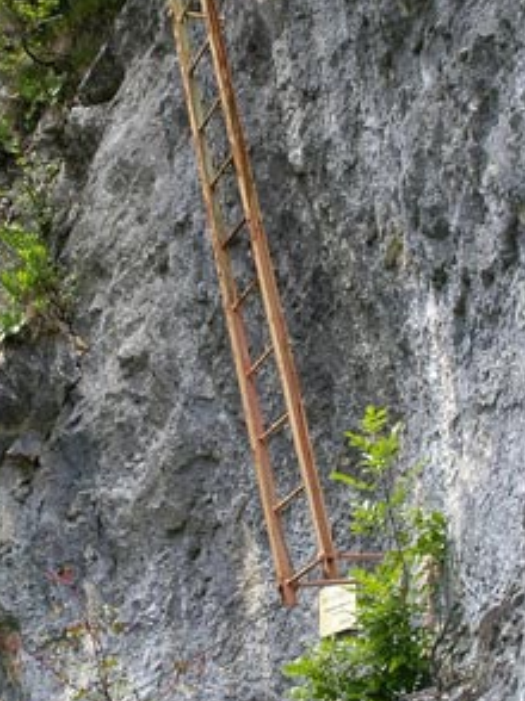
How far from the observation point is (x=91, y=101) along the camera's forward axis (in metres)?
11.0

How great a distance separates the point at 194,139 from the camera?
893 centimetres

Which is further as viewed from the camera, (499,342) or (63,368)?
(63,368)

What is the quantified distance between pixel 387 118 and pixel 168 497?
9.24 ft

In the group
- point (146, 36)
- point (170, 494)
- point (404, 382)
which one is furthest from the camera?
point (146, 36)

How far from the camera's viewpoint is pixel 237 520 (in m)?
8.52

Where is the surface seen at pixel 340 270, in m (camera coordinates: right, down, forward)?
(0.40, -0.42, 7.96)

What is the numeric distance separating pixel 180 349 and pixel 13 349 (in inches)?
59.7

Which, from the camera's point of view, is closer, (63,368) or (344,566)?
(344,566)

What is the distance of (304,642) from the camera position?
7803 mm

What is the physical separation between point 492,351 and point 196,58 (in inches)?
152

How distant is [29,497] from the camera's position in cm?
983

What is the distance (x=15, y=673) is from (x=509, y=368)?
5177 mm

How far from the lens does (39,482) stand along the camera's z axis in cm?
979

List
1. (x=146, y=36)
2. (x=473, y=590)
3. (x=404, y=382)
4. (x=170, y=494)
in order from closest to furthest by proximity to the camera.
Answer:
(x=473, y=590), (x=404, y=382), (x=170, y=494), (x=146, y=36)

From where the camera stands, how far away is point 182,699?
8312 millimetres

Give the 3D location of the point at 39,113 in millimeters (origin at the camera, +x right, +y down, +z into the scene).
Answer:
(-1747, -1861, 11834)

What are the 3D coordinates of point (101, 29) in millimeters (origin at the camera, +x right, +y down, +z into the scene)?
(-1278, -2548, 12026)

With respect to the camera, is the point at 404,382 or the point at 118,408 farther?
the point at 118,408

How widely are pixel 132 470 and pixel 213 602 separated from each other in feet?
3.48

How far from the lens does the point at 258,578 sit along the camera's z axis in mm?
8281

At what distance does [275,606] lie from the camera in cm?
809

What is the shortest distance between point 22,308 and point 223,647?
298 centimetres
